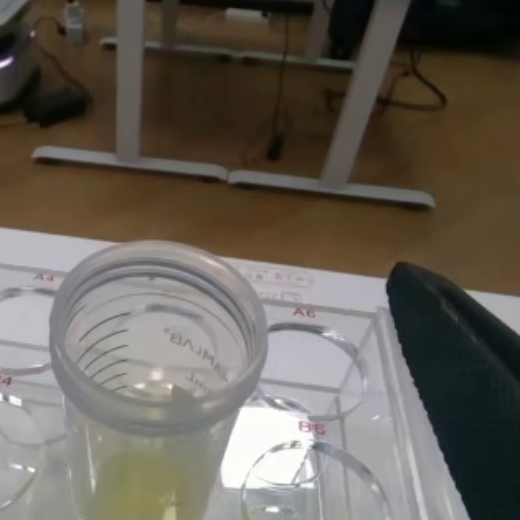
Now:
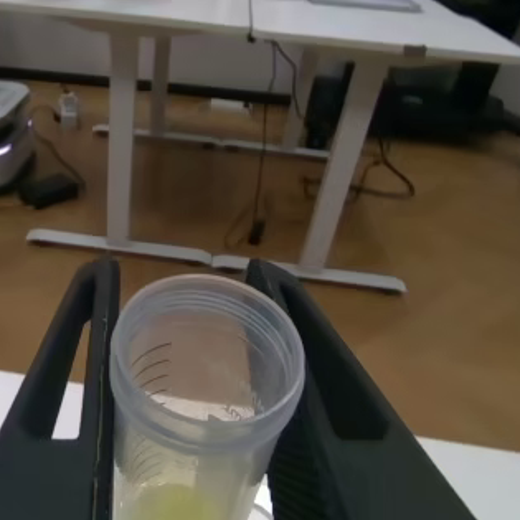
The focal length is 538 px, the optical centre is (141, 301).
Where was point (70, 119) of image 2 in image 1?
[75, 32]
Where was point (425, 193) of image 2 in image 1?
[457, 105]
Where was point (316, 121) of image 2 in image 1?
[341, 30]
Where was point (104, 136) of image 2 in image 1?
[112, 49]
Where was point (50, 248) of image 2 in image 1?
[57, 166]
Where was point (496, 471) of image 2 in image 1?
out of view
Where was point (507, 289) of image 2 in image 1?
out of view
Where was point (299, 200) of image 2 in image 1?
[321, 114]
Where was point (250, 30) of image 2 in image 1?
out of view
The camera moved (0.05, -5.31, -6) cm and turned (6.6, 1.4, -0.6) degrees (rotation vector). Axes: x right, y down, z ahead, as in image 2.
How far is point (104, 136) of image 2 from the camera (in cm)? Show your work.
Same point in image 1: (112, 49)
Lens distortion: small
Corrected for the turn = (112, 49) rotated by (-6.6, -1.4, 0.6) degrees = (103, 120)
Parallax in y = 120 − 136 = -16 px
Pixels from centre = 120 − 301 = -181 px
Depth = (focal length × move down − pixels from centre × move ahead) / parallax = (538 × (-5.31) − (-181) × (-6)) / (-16) = (-2856.78 − 1086) / (-16) = -3942.78 / (-16) = 246.4 cm
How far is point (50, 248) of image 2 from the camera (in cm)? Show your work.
Same point in image 1: (57, 166)
Lens distortion: small
Corrected for the turn = (57, 166) rotated by (-6.6, -1.4, 0.6) degrees = (47, 229)
Parallax in y = 229 − 248 = -19 px
Pixels from centre = 229 − 301 = -72 px
Depth = (focal length × move down − pixels from centre × move ahead) / parallax = (538 × (-5.31) − (-72) × (-6)) / (-19) = (-2856.78 − 432) / (-19) = -3288.78 / (-19) = 173.1 cm
